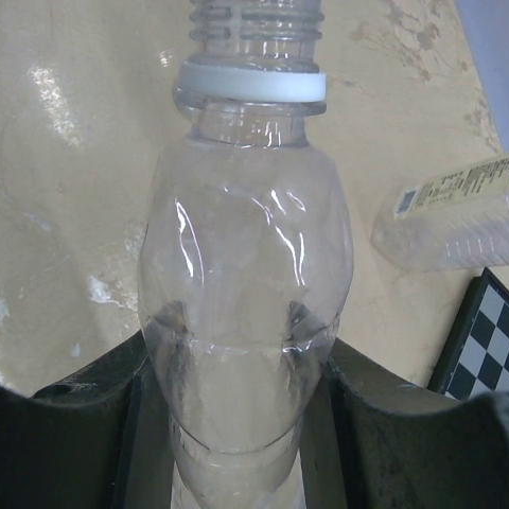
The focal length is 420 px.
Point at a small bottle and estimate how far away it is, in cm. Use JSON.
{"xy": [501, 211], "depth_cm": 32.4}
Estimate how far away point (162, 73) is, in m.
0.365
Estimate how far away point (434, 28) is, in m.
0.531
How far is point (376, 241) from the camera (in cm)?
44.8
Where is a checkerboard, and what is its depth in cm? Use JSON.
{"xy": [498, 350], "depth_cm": 49.5}
